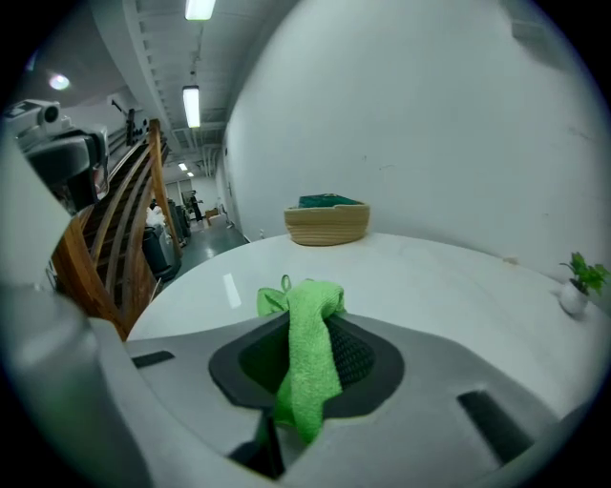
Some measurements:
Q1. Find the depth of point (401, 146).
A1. 30.8 centimetres

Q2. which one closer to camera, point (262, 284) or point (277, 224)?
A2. point (262, 284)

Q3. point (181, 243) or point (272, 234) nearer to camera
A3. point (272, 234)

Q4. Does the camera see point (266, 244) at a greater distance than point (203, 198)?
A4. no

